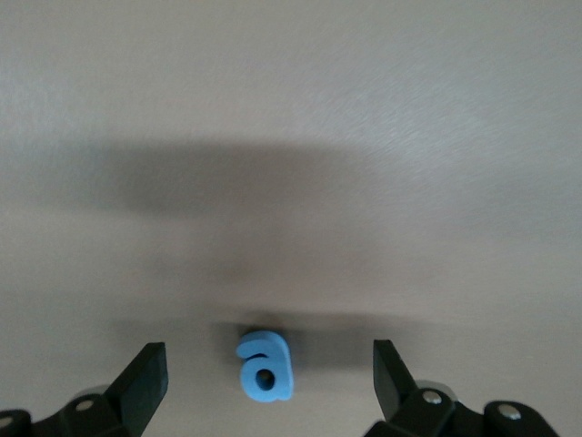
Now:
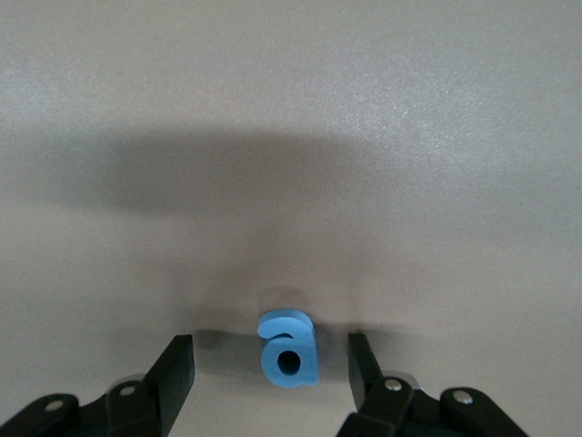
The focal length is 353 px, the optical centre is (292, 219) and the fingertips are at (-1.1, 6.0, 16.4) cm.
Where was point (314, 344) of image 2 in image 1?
[289, 360]
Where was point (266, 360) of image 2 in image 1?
[245, 377]
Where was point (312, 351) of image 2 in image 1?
[286, 368]
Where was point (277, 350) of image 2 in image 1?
[254, 368]
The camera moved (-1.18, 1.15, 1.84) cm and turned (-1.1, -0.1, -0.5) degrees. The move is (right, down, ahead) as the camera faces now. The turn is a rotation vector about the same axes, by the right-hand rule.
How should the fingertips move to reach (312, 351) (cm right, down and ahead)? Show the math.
In image 1: (286, 368)
Lens distortion: small
Without the rotation = (286, 368) rotated by (1.1, 0.1, 0.5) degrees = (285, 360)
Parallax in x = 285 − 312 = -27 px
Pixels from centre = 285 − 292 = -7 px
Depth = (focal length × move right − pixels from centre × move ahead) ÷ parallax = (353 × (-1.18) − (-7) × 1.84) ÷ (-27) = (-416.54 − (-12.88)) ÷ (-27) = -403.66 ÷ (-27) = 15.0 cm
Right of the camera = (x − centre x) × depth ÷ focal length = (312 − 292) × 15.0 ÷ 353 = 0.8 cm
Down from the camera = (y − centre y) × depth ÷ focal length = (351 − 219) × 15.0 ÷ 353 = 5.6 cm
From the fingertips = (right, down, depth) − fingertips = (0.8, 5.6, 15.0) − (-1.1, 6.0, 16.4) = (1.9, -0.4, -1.4) cm
Between the fingers? yes
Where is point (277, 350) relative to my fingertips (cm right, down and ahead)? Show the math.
In image 1: (254, 368)
Lens distortion: small
Without the rotation = (254, 368) rotated by (1.1, 0.1, 0.5) degrees = (254, 360)
Parallax in x = 254 − 277 = -23 px
Pixels from centre = 254 − 292 = -38 px
Depth = (focal length × move right − pixels from centre × move ahead) ÷ parallax = (353 × (-1.18) − (-38) × 1.84) ÷ (-23) = (-416.54 − (-69.92)) ÷ (-23) = -346.62 ÷ (-23) = 15.1 cm
Right of the camera = (x − centre x) × depth ÷ focal length = (277 − 292) × 15.1 ÷ 353 = -0.6 cm
Down from the camera = (y − centre y) × depth ÷ focal length = (350 − 219) × 15.1 ÷ 353 = 5.6 cm
From the fingertips = (right, down, depth) − fingertips = (-0.6, 5.6, 15.1) − (-1.1, 6.0, 16.4) = (0.5, -0.4, -1.3) cm
Between the fingers? yes
